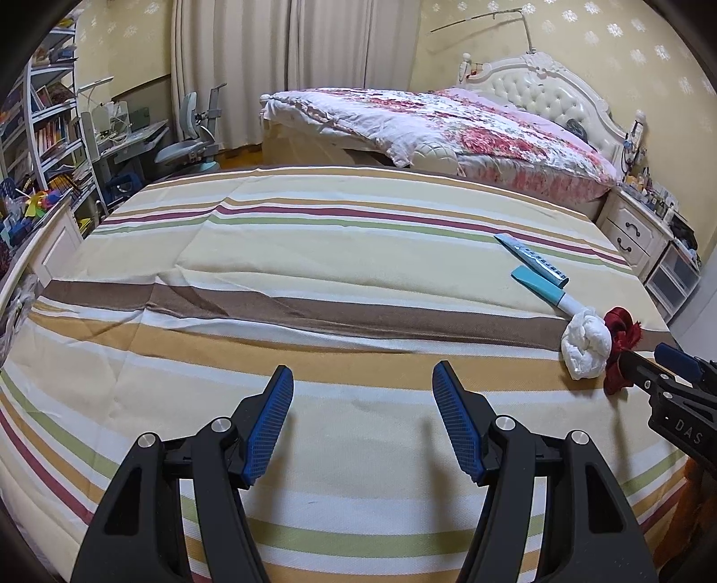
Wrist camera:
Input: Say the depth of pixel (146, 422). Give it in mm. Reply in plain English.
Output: Approximately 105 mm.
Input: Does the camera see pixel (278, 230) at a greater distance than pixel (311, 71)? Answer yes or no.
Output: No
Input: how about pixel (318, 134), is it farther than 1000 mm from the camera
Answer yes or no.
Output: No
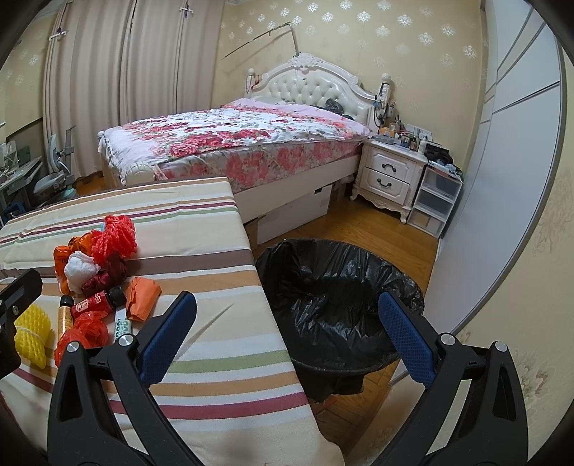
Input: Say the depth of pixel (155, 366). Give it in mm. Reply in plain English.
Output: Approximately 59 mm.
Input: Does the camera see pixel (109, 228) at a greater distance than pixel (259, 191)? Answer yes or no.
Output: No
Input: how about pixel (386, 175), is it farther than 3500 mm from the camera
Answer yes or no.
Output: No
